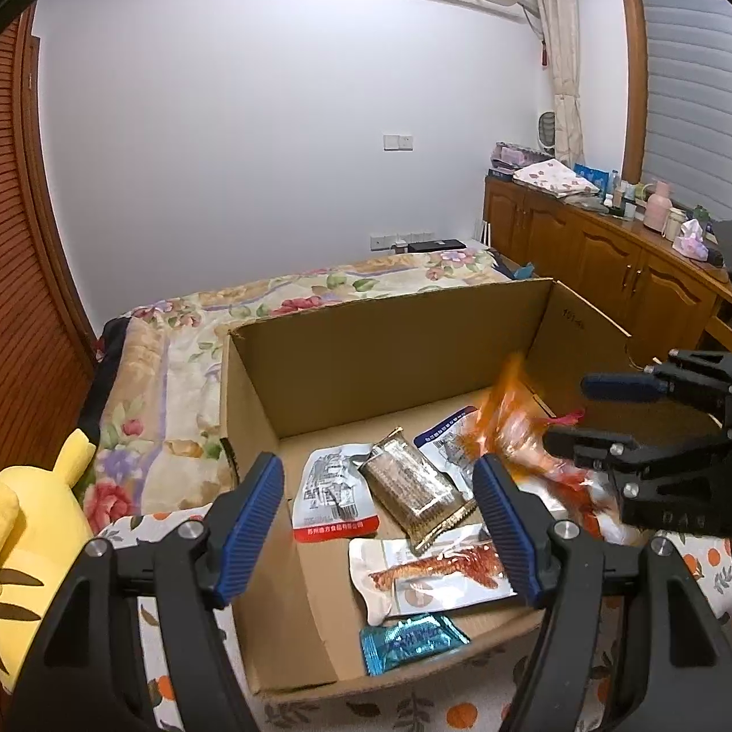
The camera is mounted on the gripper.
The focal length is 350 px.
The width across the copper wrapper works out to 5 cm.
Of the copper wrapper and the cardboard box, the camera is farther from the cardboard box.
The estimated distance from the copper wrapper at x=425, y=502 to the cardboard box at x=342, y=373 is 13 cm.
